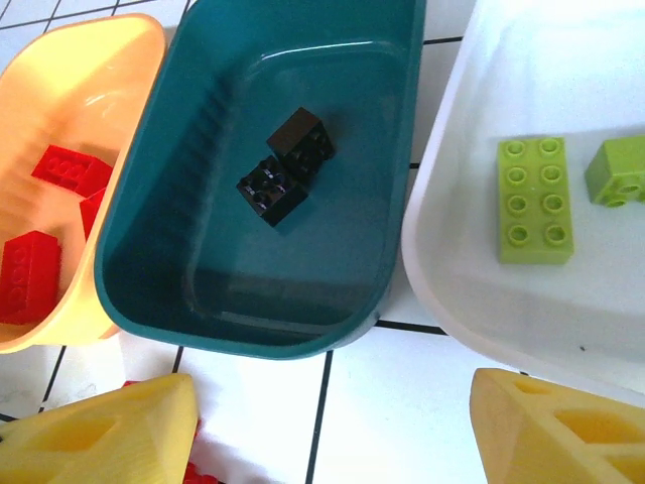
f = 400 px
Q: what depth is pixel (450,142) at
(in mm) Roughly is fine.
A: 193 mm
Q: Pixel (328,64) and pixel (293,378): which is further from the camera?
A: pixel (328,64)
Q: Report the depth value at pixel (621,294). (in mm) Roughly is fine.
A: 188 mm
